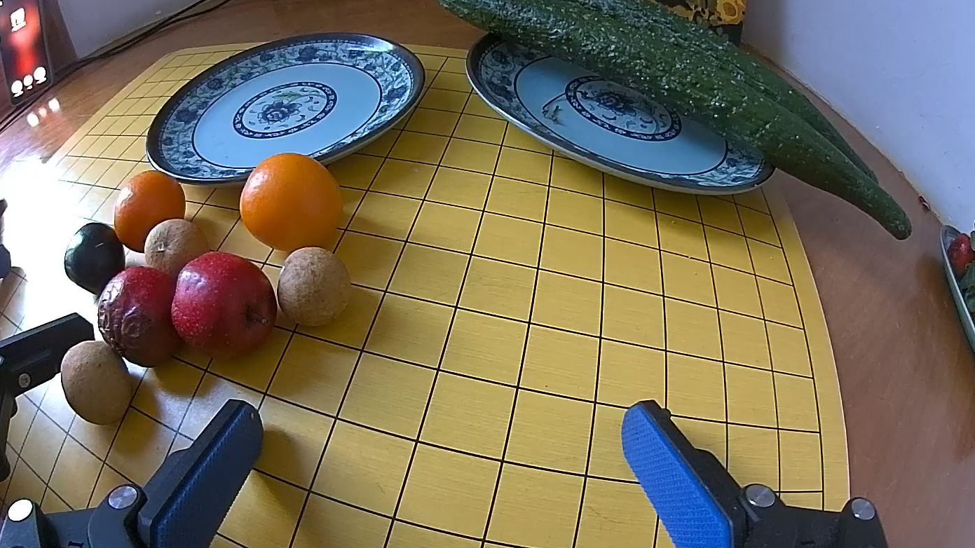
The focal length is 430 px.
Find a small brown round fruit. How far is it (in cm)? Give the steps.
Location: (315, 279)
Edge pixels: (314, 247), (314, 326)
Size in pixels = 326 - 247 = 79 px
Actual size: about 2.4 cm
Depth = focal length * actual size / size in pixels = 430 * 2.4 / 79 = 13.1 cm
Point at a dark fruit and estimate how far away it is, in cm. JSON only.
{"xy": [93, 254], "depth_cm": 12.4}
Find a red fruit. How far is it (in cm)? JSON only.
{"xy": [132, 311], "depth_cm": 10.3}
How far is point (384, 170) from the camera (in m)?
0.177
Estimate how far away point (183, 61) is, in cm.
27.1
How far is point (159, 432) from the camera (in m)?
0.108
